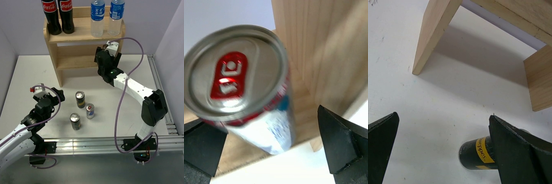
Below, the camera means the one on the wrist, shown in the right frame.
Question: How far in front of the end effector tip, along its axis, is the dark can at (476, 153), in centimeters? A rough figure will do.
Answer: 2 cm

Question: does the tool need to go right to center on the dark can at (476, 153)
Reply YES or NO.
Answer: YES

